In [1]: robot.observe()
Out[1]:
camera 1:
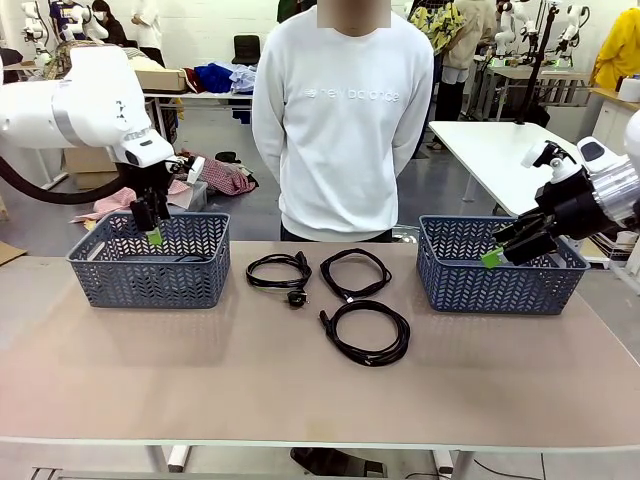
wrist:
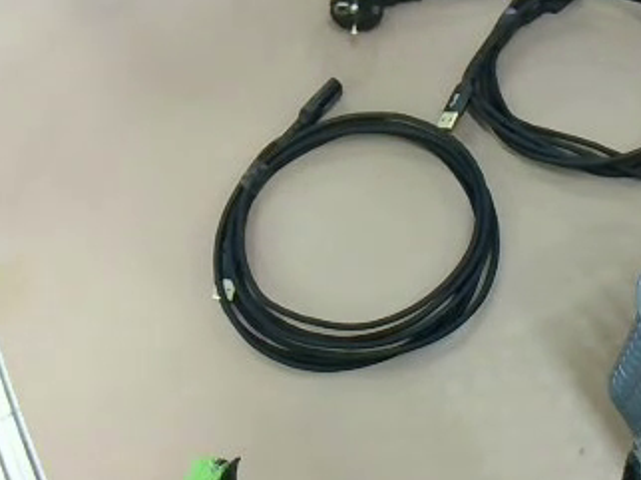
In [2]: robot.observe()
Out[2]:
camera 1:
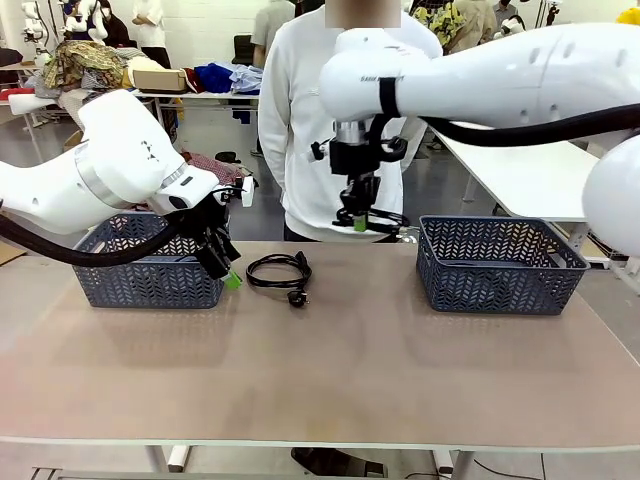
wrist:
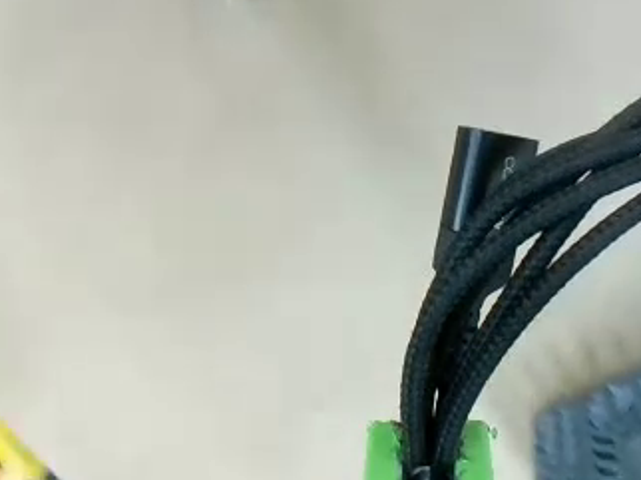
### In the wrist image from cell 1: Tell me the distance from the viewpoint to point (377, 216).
It's roughly 432 millimeters from the lens.

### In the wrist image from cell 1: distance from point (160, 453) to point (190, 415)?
Estimated: 28 millimeters.

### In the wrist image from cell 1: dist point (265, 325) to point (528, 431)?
Close to 156 millimeters.

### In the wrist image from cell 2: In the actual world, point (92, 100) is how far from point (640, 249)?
Roughly 277 millimeters in a straight line.

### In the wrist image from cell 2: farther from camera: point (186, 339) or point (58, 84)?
Probably point (186, 339).

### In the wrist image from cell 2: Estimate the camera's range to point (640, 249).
Close to 327 millimeters.

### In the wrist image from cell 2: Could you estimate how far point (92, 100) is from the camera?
Estimated at 338 millimeters.

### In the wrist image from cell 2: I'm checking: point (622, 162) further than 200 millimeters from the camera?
No.

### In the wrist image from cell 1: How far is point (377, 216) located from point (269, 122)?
The distance is about 104 millimeters.

